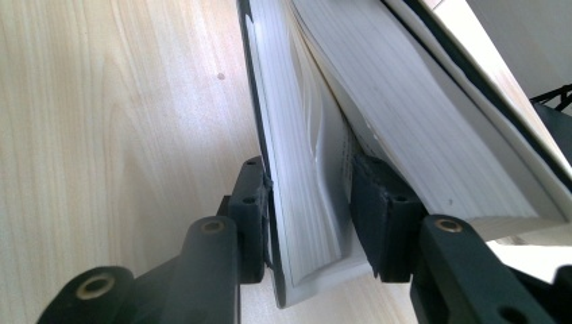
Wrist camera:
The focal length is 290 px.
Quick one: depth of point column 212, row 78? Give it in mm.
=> 239 mm.
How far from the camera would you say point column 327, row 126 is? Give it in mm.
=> 104 mm.
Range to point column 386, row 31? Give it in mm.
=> 101 mm.
